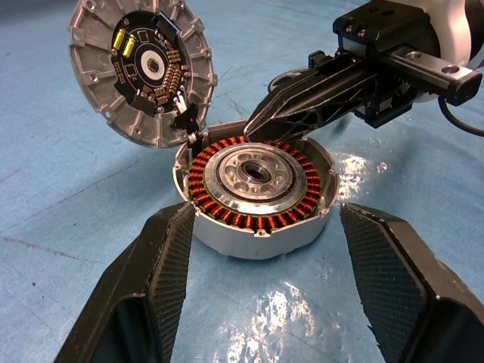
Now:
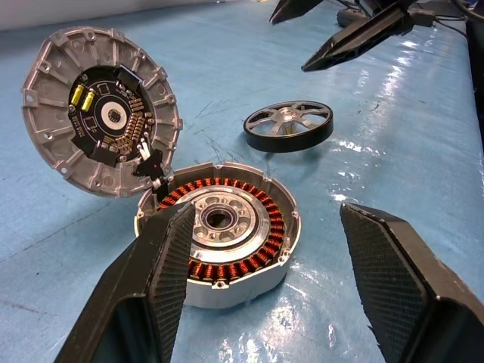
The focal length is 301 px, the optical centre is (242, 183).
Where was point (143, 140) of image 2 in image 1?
[179, 93]
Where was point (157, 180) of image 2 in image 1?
[193, 134]
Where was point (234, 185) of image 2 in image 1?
[269, 143]
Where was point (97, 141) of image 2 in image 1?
[137, 89]
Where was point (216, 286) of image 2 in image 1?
[258, 234]
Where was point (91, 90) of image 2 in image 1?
[131, 36]
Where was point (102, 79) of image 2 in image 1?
[142, 26]
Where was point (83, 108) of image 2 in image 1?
[124, 54]
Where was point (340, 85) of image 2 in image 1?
hidden
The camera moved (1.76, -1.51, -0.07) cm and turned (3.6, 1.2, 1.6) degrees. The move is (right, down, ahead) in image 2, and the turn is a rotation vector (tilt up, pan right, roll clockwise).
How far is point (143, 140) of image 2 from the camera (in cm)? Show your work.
Same point in image 1: (179, 93)
Lens distortion: small
With the camera's turn undone = (179, 93) rotated by (-3.6, -1.2, -1.6) degrees = (171, 115)
Shift in x = 171 - 143 = 28 px
Pixels from centre = 171 - 242 = -71 px
Depth = (focal length * move right - pixels from centre * move ahead) / shift = (301 * 1.76 - (-71) * (-0.07)) / 28 = (529.76 - 4.97) / 28 = 524.79 / 28 = 18.7 cm
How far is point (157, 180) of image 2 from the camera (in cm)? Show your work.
Same point in image 1: (193, 134)
Lens distortion: small
With the camera's turn undone = (193, 134) rotated by (-3.6, -1.2, -1.6) degrees = (186, 155)
Shift in x = 186 - 157 = 29 px
Pixels from centre = 186 - 242 = -56 px
Depth = (focal length * move right - pixels from centre * move ahead) / shift = (301 * 1.76 - (-56) * (-0.07)) / 29 = (529.76 - 3.92) / 29 = 525.84 / 29 = 18.1 cm
